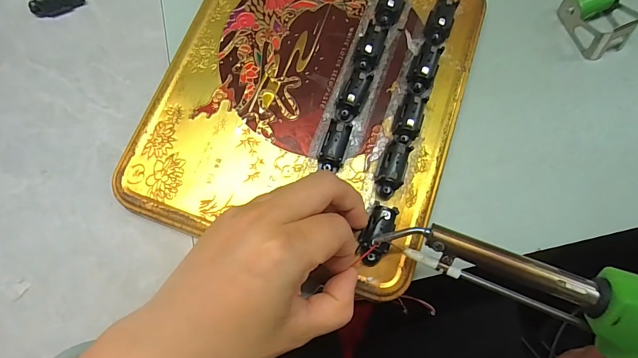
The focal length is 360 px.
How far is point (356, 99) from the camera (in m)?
0.22
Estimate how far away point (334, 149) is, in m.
0.21
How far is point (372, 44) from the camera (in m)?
0.23
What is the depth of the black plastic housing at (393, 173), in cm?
22.2
